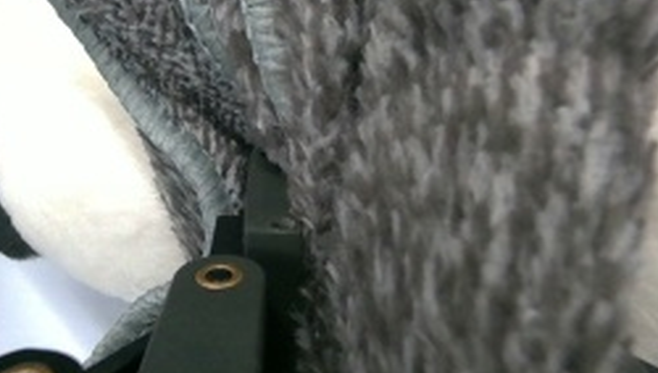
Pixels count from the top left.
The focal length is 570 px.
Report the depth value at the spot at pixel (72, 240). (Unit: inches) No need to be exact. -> ~6 in
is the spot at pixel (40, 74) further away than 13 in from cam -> No
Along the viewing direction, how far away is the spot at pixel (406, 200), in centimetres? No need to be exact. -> ~7 cm
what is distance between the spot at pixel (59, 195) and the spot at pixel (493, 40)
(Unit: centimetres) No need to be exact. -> ~12 cm
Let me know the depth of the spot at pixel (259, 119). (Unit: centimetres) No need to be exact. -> ~9 cm
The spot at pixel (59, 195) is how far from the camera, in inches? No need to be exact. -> ~6 in
